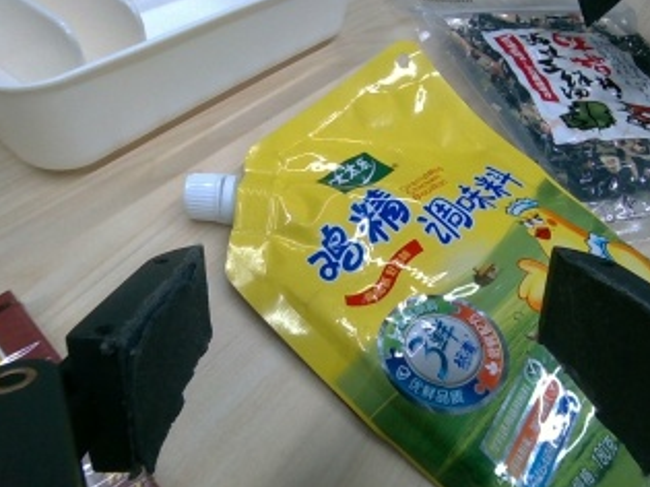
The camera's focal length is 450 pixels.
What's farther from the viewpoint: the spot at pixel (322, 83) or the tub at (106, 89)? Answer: The spot at pixel (322, 83).
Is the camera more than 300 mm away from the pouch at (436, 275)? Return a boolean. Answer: False
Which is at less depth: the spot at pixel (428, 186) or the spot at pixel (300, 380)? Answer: The spot at pixel (300, 380).
